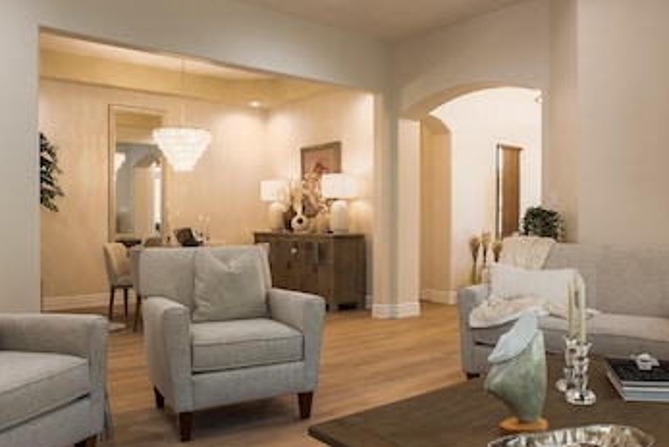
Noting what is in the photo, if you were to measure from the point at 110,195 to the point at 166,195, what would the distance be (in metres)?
0.64

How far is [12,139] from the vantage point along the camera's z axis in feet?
13.1

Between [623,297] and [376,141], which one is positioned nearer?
[623,297]

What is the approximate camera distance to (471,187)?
280 inches

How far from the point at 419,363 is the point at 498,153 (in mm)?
4064

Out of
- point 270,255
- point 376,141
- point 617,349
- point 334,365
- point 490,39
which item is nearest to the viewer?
point 617,349

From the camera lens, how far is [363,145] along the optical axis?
6.78m

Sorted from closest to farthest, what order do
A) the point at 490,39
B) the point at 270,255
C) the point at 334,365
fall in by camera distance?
the point at 334,365, the point at 490,39, the point at 270,255

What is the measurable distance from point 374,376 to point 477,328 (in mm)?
846

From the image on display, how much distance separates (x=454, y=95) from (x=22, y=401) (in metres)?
4.53

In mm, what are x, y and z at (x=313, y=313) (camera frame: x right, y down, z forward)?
(-98, 479, 3124)

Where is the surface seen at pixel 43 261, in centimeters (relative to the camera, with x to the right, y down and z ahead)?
(-321, 42, 686)

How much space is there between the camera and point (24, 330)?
2702 millimetres

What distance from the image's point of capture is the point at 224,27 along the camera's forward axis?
496cm

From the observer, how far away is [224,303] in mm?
3322

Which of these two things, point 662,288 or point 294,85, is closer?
point 662,288

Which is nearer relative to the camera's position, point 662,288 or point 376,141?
point 662,288

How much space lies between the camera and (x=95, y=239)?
7.16 metres

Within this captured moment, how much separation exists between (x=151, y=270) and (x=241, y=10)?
8.81ft

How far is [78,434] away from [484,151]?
5.89 m

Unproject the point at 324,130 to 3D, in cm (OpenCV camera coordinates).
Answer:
(-9, -118, 736)

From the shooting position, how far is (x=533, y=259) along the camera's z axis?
12.4ft

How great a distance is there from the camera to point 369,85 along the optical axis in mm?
5987
